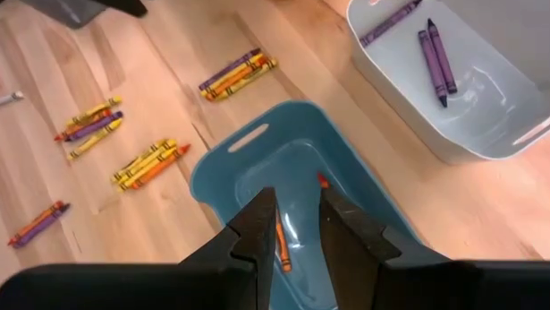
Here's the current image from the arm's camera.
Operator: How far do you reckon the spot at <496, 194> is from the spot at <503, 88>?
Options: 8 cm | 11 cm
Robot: 11 cm
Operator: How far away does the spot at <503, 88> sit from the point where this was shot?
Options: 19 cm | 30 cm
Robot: 30 cm
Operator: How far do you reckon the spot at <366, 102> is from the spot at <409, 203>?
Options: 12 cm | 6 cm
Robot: 12 cm
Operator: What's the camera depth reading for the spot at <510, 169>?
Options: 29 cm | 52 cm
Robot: 29 cm
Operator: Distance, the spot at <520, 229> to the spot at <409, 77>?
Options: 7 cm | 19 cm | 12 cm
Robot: 19 cm
